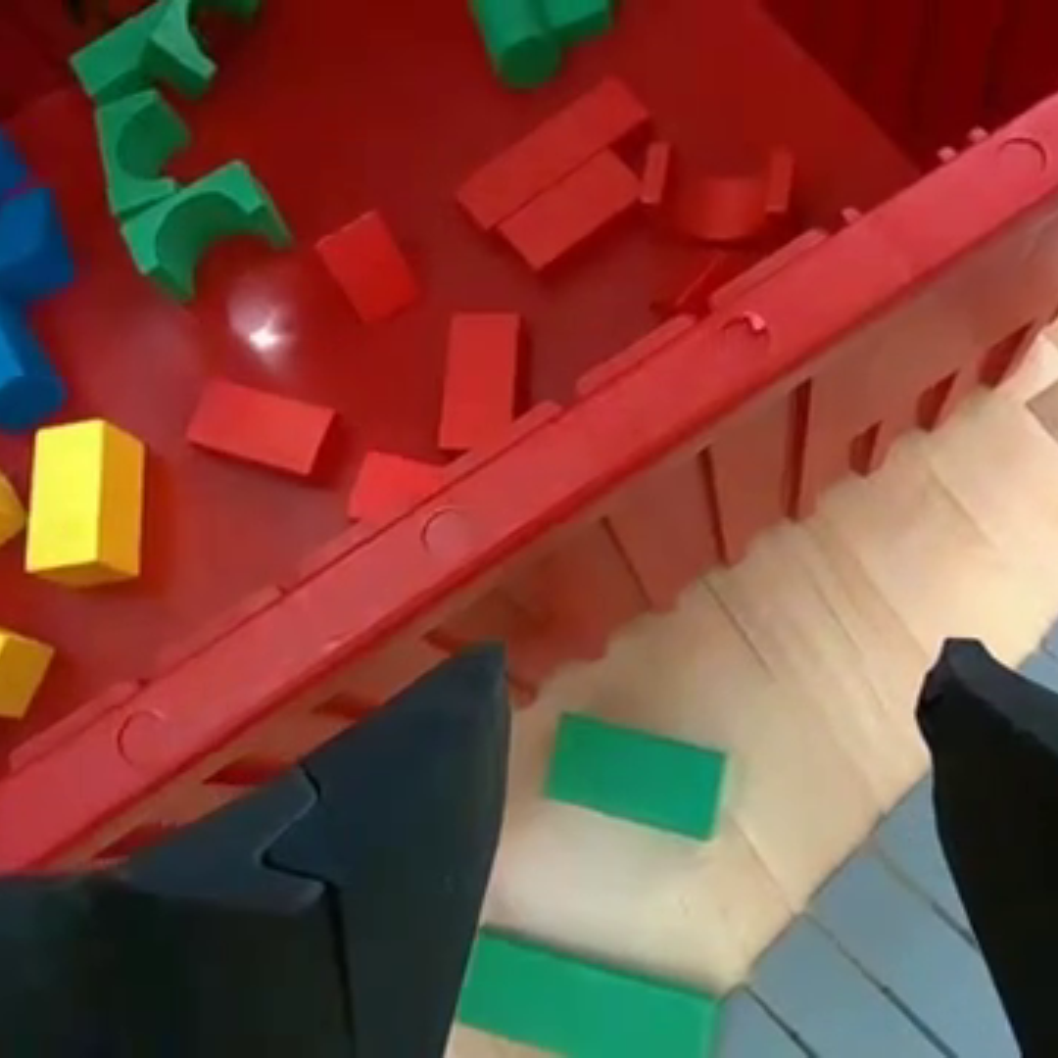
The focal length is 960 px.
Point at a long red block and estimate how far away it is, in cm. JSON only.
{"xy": [606, 116], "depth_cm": 42.4}
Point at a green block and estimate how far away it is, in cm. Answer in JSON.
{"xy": [627, 774], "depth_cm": 34.7}
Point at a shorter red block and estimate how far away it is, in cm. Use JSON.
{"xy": [260, 427], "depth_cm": 39.8}
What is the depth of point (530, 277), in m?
0.420
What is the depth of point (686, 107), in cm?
43.5
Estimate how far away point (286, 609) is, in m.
0.173
